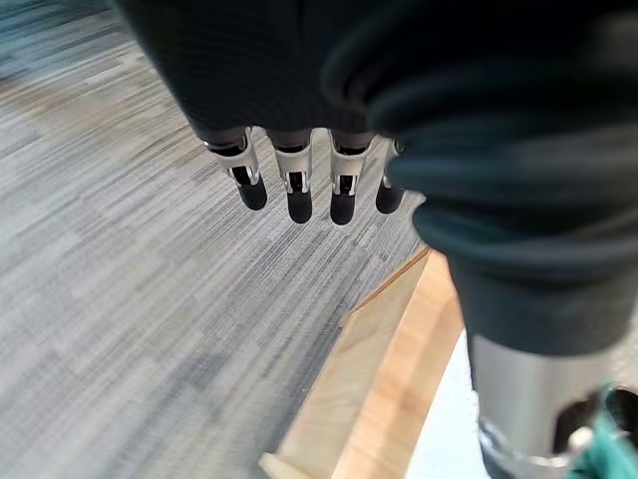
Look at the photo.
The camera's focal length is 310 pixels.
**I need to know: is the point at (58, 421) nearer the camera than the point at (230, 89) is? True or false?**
false

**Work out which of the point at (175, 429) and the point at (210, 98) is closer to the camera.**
The point at (210, 98) sits closer.

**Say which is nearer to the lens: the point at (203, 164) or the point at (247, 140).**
Going with the point at (247, 140).

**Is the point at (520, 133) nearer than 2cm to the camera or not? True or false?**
false

